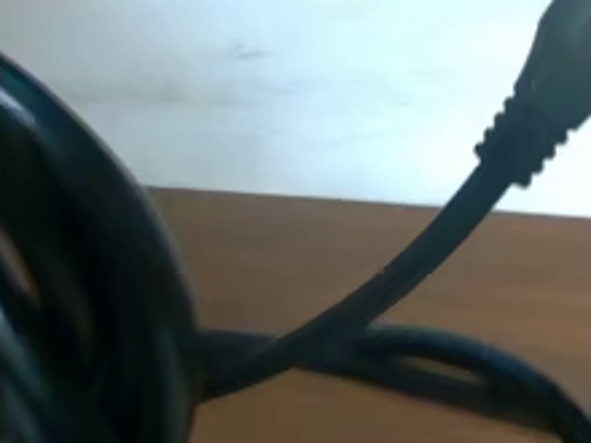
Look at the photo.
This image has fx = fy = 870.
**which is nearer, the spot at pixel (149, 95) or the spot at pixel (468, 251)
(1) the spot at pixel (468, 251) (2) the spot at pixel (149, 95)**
(1) the spot at pixel (468, 251)

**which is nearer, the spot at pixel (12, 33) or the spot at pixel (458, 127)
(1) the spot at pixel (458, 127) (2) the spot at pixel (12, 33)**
(1) the spot at pixel (458, 127)

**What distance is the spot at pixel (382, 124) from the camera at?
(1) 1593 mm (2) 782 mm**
(2) 782 mm

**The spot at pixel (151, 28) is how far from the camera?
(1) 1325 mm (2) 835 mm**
(2) 835 mm

